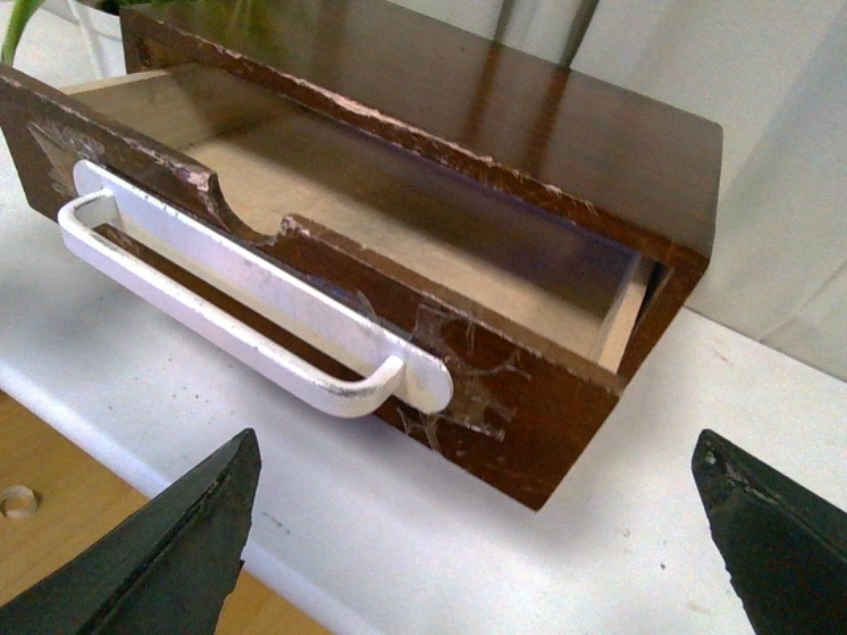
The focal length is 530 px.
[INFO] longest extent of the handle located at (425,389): 18 centimetres
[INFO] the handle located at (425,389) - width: 4 centimetres
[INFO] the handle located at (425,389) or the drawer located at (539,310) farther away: the drawer
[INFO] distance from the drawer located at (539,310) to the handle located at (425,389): 14 centimetres
